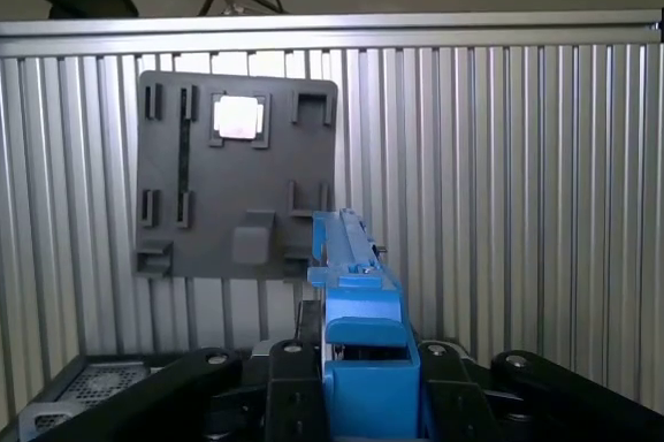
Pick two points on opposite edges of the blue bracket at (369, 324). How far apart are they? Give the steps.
True size: about 2.1 cm
Edges: (322, 331), (408, 319)
Size in pixels = sqrt((408 - 322)^2 + (331 - 319)^2) = 87 px
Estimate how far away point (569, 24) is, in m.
0.502
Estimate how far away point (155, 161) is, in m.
0.472
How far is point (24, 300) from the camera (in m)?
0.481
